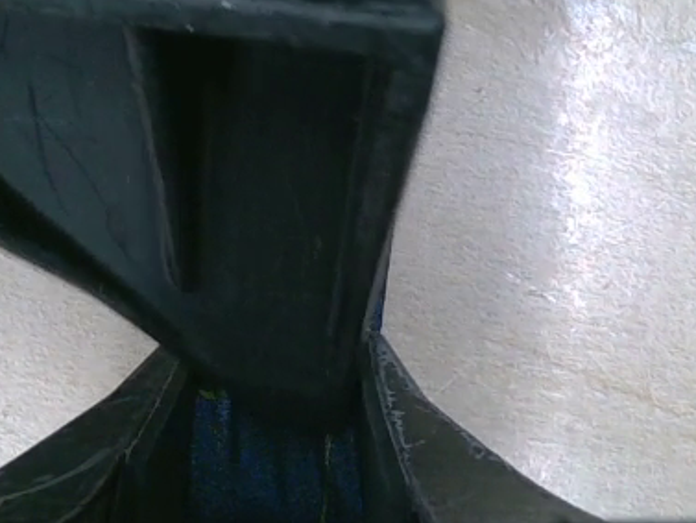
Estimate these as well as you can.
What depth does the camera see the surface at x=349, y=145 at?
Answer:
7.6 cm
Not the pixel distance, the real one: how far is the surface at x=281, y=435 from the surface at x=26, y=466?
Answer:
4.6 cm
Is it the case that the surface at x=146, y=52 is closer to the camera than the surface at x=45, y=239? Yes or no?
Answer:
yes
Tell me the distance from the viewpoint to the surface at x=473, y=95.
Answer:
15.7 cm
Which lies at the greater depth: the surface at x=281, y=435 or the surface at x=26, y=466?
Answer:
the surface at x=281, y=435
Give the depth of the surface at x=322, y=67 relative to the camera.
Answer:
7.0 cm
